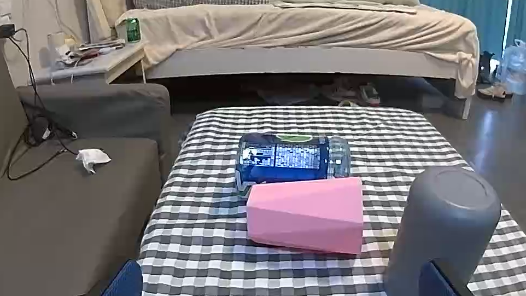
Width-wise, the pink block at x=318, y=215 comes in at 0.057 m.
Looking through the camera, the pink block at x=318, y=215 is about 0.264 m away.
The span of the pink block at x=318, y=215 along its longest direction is 0.095 m.
